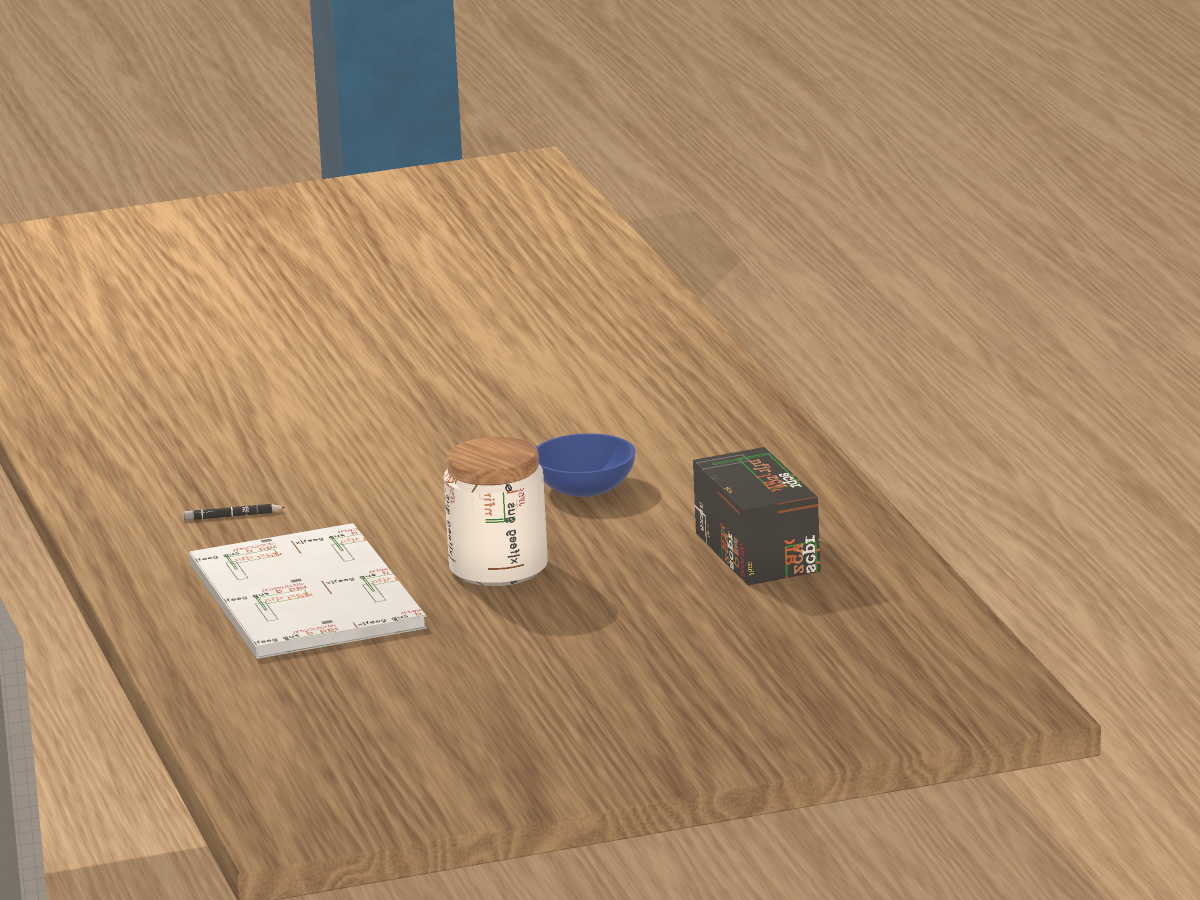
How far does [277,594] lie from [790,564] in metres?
0.455

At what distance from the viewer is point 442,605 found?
15.741 ft

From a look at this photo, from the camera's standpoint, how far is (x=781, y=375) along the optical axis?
291.33 inches

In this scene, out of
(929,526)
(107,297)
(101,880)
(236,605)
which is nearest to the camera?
(236,605)

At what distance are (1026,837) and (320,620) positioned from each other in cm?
153.1

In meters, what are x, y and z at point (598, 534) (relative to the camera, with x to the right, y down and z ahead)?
(-0.001, 0.077, 4.929)

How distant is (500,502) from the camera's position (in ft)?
15.732

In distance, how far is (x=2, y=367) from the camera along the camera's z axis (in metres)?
5.385

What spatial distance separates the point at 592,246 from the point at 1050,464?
1570mm

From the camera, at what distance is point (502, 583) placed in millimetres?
4827

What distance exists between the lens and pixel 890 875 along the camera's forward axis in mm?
5998

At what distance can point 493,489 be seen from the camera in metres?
4.793

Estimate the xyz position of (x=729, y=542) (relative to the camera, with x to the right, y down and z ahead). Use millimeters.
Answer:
(115, 82, 4834)

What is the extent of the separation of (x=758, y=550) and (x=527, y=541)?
20.5cm

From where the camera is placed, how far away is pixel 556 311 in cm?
546.1

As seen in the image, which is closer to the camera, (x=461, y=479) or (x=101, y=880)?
(x=461, y=479)

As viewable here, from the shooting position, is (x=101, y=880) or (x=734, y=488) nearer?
(x=734, y=488)

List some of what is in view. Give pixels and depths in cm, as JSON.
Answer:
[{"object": "jar", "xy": [495, 511], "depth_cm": 479.8}, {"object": "box", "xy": [756, 515], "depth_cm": 478.6}]
